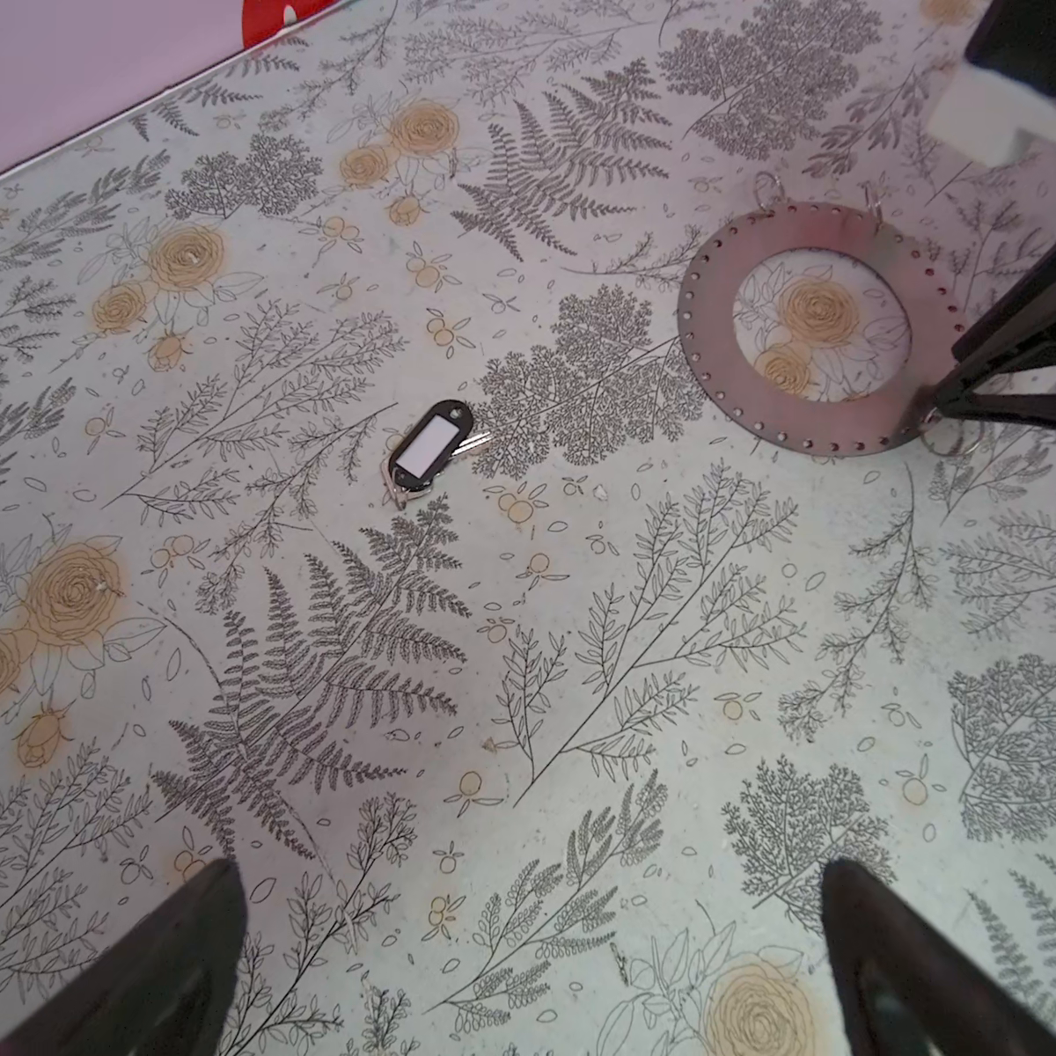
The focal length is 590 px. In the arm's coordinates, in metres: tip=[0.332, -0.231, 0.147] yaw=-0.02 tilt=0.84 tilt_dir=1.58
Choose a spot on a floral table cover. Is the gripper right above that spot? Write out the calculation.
Floral table cover: at (531, 716)
Going straight down, the gripper lands at: (548, 840)
Offset right in the image ~ -0.007 m
Offset up in the image ~ 0.043 m
Image right, in the arm's axes = (cos(yaw), sin(yaw)) = (cos(-0.02), sin(-0.02)) = (1.000, -0.020)
Image up, in the arm's axes = (-sin(yaw), cos(yaw)) = (0.020, 1.000)
Move = offset right * image right + offset up * image up = -0.007 * (1.000, -0.020) + 0.043 * (0.020, 1.000) = (-0.006, 0.043) m
Goal = tip + move = (0.332, -0.231) + (-0.006, 0.043) = (0.326, -0.188) m
Length of the move = sqrt((-0.006)**2 + 0.043**2) = 0.043 m
Lined up (within 0.02 m)? 0.043 >= 0.02, so no
